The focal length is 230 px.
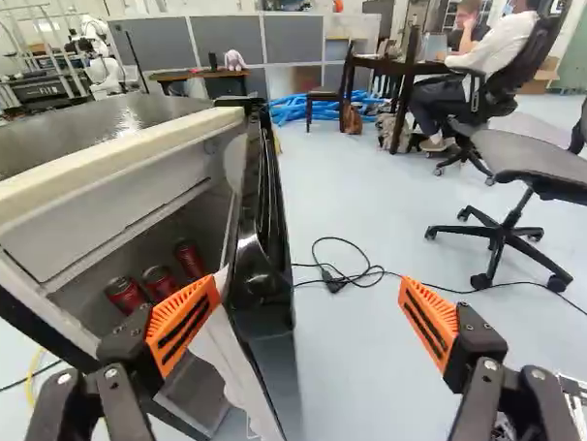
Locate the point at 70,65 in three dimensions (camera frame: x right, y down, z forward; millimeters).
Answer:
(-3702, -2572, 4007)

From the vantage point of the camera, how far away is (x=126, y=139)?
31.9 centimetres

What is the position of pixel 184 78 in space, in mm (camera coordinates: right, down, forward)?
(-1197, -1569, 2679)

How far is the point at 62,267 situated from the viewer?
13.12 inches

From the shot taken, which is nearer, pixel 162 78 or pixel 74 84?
pixel 162 78

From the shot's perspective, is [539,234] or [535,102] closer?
[539,234]

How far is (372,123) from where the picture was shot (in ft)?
10.69

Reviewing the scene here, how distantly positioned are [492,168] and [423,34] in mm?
1701

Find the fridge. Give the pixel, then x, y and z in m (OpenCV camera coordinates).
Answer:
[46,195], at (-0.246, -0.025, 0.239)

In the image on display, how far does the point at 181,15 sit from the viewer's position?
267.5 cm

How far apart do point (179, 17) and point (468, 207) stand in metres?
3.45

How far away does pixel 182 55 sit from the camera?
9.408ft

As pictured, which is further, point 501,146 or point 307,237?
point 307,237

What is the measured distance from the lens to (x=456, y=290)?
1021 mm

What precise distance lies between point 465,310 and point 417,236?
54.05 inches

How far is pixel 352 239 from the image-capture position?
4.392ft

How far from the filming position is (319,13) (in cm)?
317.8

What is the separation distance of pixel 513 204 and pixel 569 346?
3.647 feet
